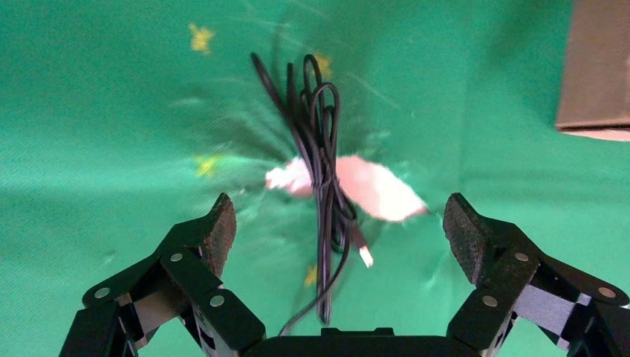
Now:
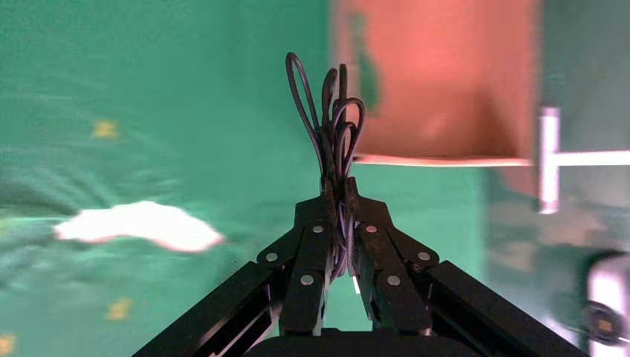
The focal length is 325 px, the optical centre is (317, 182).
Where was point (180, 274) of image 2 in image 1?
[379, 244]
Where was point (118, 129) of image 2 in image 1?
[334, 66]
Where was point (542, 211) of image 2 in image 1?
out of view
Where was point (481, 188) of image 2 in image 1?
out of view
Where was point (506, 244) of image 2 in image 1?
out of view
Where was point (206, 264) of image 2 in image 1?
[405, 237]
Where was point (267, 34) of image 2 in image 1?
out of view
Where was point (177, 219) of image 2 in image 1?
[384, 180]
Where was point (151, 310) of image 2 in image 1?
[345, 280]
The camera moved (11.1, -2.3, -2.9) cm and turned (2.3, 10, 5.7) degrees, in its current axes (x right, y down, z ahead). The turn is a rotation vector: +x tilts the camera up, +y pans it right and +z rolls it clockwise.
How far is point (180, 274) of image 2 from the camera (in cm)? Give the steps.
Match in image 1: (379, 244)
Lens distortion: small
With the camera's turn undone = (379, 244) rotated by (-2.3, -10, -5.7) degrees = (328, 253)
Parallax in x = 328 - 180 = 148 px
Pixels from centre = 328 - 317 = 11 px
Depth = (focal length * move right - pixels from centre * move ahead) / parallax = (325 * 11.1 - 11 * (-2.9)) / 148 = (3607.5 - (-31.9)) / 148 = 3639.4 / 148 = 24.6 cm
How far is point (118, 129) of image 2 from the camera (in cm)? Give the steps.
Match in image 1: (334, 66)
Lens distortion: small
With the camera's turn undone = (334, 66) rotated by (-2.3, -10, -5.7) degrees = (266, 81)
Parallax in x = 266 - 118 = 148 px
Pixels from centre = 266 - 317 = -51 px
Depth = (focal length * move right - pixels from centre * move ahead) / parallax = (325 * 11.1 - (-51) * (-2.9)) / 148 = (3607.5 - 147.9) / 148 = 3459.6 / 148 = 23.4 cm
